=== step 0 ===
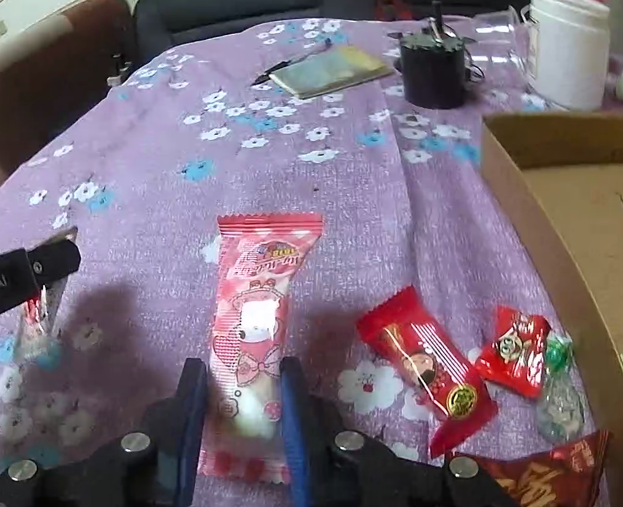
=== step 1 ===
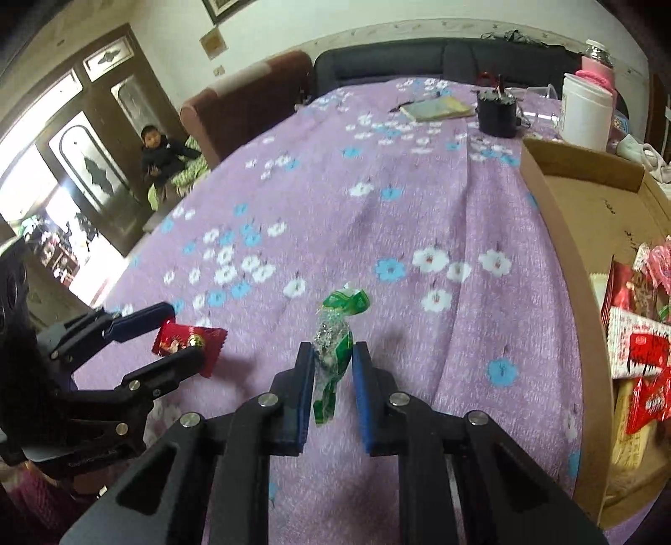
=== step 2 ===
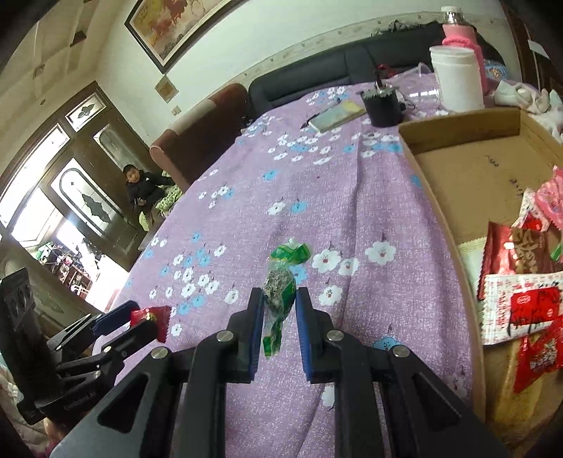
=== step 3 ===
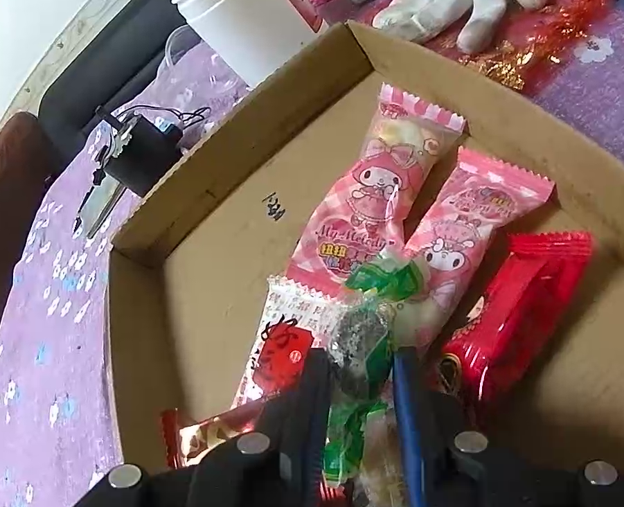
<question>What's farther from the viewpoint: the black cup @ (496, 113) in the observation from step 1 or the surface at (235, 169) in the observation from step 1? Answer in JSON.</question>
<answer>{"answer": "surface at (235, 169) in the observation from step 1"}</answer>
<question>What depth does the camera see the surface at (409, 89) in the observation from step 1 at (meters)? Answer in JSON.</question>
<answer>{"answer_m": 0.432}</answer>
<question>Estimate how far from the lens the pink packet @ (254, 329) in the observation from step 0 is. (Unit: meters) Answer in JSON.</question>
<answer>{"answer_m": 0.117}</answer>
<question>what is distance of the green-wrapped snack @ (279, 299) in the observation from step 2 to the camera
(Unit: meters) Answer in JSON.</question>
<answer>{"answer_m": 0.114}</answer>
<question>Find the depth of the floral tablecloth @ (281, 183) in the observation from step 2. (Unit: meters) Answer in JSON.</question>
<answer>{"answer_m": 0.306}</answer>
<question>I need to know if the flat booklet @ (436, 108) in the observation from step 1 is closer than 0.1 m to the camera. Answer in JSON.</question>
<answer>{"answer": false}</answer>
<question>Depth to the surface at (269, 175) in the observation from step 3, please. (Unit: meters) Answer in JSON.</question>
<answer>{"answer_m": 0.248}</answer>
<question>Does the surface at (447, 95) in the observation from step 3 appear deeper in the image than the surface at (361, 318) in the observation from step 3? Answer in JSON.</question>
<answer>{"answer": true}</answer>
